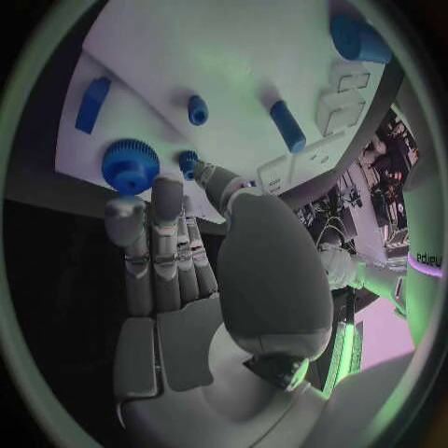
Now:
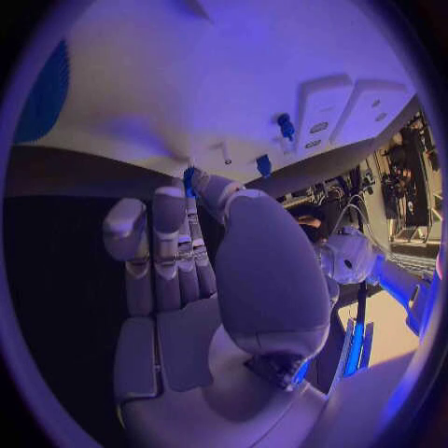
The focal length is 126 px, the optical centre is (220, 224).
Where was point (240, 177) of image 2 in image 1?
hidden
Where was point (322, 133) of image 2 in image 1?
[280, 182]
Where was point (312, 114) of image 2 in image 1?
[267, 178]
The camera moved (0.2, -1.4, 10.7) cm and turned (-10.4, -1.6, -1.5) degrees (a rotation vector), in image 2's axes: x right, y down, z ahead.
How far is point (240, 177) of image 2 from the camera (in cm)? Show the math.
Match in image 1: hidden, so can't triangulate
Depth by eye ≈ 23.0 cm
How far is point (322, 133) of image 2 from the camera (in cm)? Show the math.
Match in image 1: (280, 182)
Lens distortion: too large to triangulate
Depth by eye ≈ 11.6 cm
